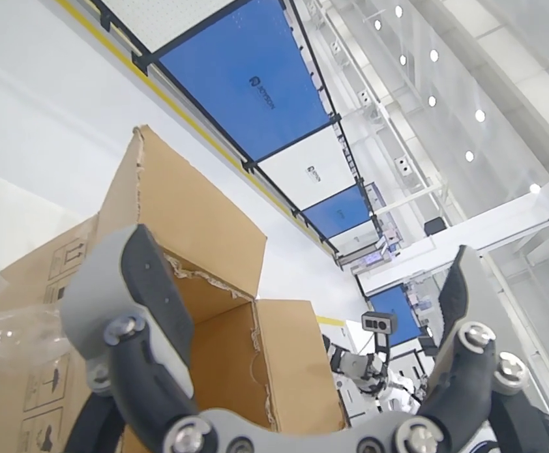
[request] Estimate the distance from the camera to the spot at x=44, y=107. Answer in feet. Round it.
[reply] Around 4 ft.
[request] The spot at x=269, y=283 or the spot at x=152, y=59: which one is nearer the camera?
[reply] The spot at x=152, y=59, it seems.
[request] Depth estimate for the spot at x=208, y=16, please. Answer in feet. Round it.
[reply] 7 ft from the camera.
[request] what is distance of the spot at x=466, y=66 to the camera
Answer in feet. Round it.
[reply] Roughly 25 ft.
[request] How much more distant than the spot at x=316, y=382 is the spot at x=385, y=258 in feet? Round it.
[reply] Roughly 23 ft farther from the camera.
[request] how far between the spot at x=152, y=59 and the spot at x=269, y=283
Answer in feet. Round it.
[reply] They're about 6 ft apart.
